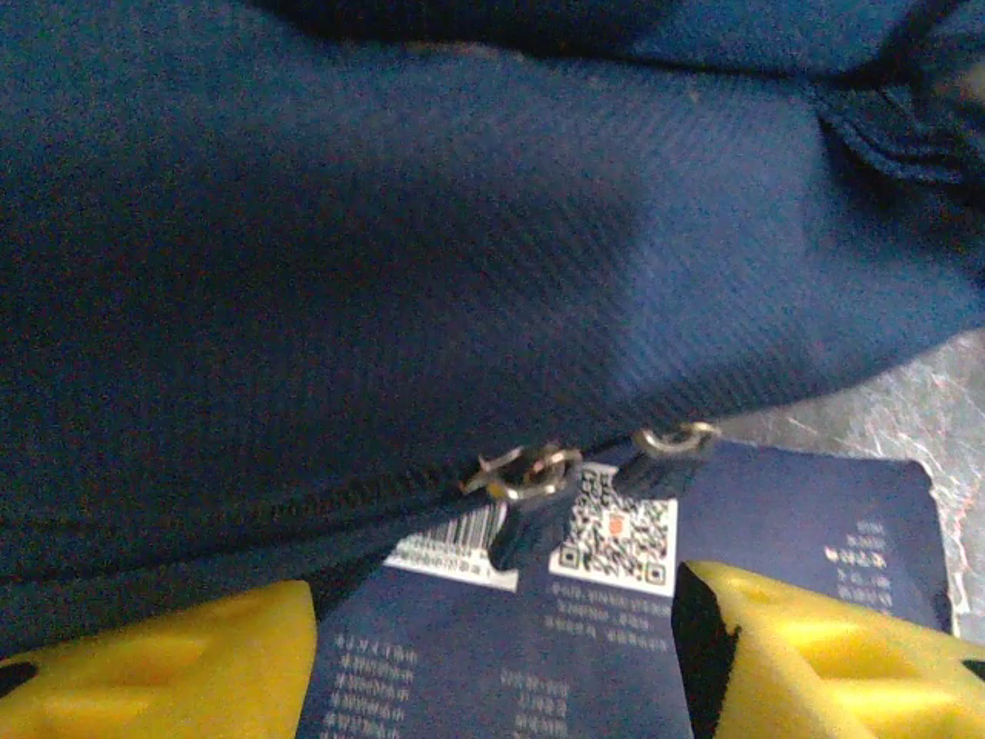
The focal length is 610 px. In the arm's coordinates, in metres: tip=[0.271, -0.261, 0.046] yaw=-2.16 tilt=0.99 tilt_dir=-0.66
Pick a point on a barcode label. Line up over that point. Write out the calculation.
Barcode label: at (450, 550)
Spot straight below the gripper: (481, 620)
Error right in the picture ≈ -0.007 m
Error up in the picture ≈ 0.014 m
Picture right, in the arm's axes = (cos(yaw), sin(yaw)) = (cos(-2.16), sin(-2.16)) = (-0.556, -0.831)
Picture up, in the arm's axes = (-sin(yaw), cos(yaw)) = (0.831, -0.556)
Move = error right × picture right + error up × picture up = -0.007 × (-0.556, -0.831) + 0.014 × (0.831, -0.556) = (0.016, -0.002) m
Target = tip + move = (0.271, -0.261) + (0.016, -0.002) = (0.287, -0.263) m
Length of the move = √(0.016² + (-0.002)²) = 0.016 m
Lined up to begin with (within 0.02 m)? 0.016 < 0.02, so yes
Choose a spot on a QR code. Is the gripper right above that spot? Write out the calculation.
QR code: at (621, 545)
Spot straight below the gripper: (481, 620)
Error right in the picture ≈ 0.028 m
Error up in the picture ≈ 0.014 m
Picture right, in the arm's axes = (cos(yaw), sin(yaw)) = (cos(-2.16), sin(-2.16)) = (-0.556, -0.831)
Picture up, in the arm's axes = (-sin(yaw), cos(yaw)) = (0.831, -0.556)
Move = error right × picture right + error up × picture up = 0.028 × (-0.556, -0.831) + 0.014 × (0.831, -0.556) = (-0.004, -0.031) m
Target = tip + move = (0.271, -0.261) + (-0.004, -0.031) = (0.267, -0.292) m
Length of the move = √((-0.004)² + (-0.031)²) = 0.031 m
Lined up (within 0.02 m)? 0.031 ≥ 0.02, so no
